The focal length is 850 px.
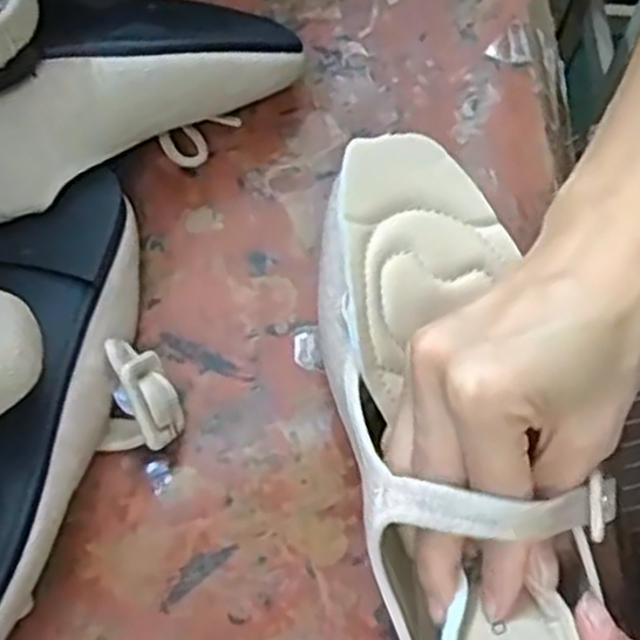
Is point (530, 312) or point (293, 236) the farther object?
point (293, 236)

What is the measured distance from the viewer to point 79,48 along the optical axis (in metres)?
0.34

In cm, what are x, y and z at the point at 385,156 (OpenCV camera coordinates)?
(2.5, -6.2, 32.4)

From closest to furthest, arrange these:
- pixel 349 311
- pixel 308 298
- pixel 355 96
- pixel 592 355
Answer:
pixel 592 355 < pixel 349 311 < pixel 308 298 < pixel 355 96

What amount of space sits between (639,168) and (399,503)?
139mm

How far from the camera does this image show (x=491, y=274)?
1.052 feet

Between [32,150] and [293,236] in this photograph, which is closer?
[32,150]

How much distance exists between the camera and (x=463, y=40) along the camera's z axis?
0.42m

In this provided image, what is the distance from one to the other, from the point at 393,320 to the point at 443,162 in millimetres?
68

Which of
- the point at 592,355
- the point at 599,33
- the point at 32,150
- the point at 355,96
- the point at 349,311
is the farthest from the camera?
the point at 599,33

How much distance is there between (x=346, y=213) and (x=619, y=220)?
0.10 metres

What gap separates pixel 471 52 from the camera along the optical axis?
0.42m

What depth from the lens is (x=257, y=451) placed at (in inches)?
13.32

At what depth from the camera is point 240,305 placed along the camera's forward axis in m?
0.37

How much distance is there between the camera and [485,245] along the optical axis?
324mm

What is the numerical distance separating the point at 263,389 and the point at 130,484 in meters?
0.06

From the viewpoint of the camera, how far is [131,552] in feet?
1.05

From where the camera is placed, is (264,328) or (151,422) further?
(264,328)

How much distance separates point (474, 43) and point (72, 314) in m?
0.24

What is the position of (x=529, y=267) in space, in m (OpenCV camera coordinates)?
(0.070, -0.017, 0.279)

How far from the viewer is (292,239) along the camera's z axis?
0.38 metres

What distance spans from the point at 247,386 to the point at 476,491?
124 mm

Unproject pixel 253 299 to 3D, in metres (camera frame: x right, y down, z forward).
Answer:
(-0.028, -0.009, 0.369)
